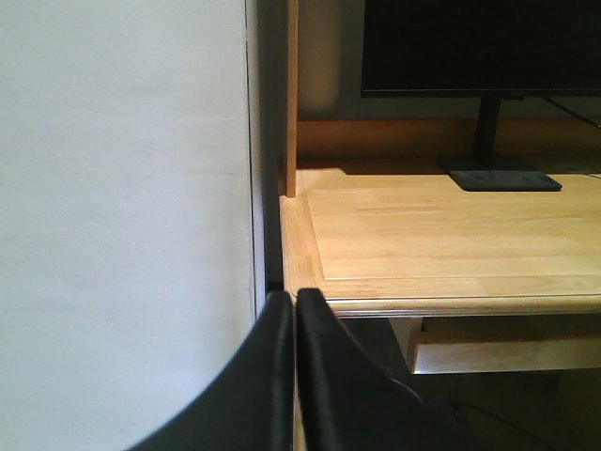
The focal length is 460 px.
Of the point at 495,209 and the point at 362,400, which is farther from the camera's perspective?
the point at 495,209

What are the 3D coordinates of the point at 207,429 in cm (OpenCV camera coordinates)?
(-1.1, 3.0, 6.2)

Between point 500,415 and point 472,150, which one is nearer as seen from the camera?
point 472,150

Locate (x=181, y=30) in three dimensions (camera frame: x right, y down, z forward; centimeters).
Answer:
(-15.6, -25.0, 66.8)

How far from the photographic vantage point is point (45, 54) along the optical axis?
0.670 metres

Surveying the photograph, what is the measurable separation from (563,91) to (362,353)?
2.936ft

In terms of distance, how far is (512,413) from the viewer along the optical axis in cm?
127.7

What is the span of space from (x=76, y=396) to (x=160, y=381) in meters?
0.149

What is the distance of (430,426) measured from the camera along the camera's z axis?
62mm

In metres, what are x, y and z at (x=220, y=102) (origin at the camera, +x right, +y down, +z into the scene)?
(-0.108, -0.157, 0.709)

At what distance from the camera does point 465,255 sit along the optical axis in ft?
1.975

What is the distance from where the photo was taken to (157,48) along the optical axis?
675 mm

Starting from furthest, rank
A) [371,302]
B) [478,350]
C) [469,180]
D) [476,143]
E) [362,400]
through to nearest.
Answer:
[476,143], [469,180], [478,350], [371,302], [362,400]

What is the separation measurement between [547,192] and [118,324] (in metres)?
0.796

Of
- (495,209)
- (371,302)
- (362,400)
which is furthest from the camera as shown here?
(495,209)

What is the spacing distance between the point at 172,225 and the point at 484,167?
23.30 inches

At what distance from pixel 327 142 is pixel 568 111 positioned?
0.521m

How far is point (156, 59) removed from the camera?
681mm

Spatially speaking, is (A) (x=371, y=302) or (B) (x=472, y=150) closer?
(A) (x=371, y=302)

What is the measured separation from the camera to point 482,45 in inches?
30.43

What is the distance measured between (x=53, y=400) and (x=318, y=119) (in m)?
0.723

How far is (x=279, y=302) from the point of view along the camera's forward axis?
108mm

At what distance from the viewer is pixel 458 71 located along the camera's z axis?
0.788 metres
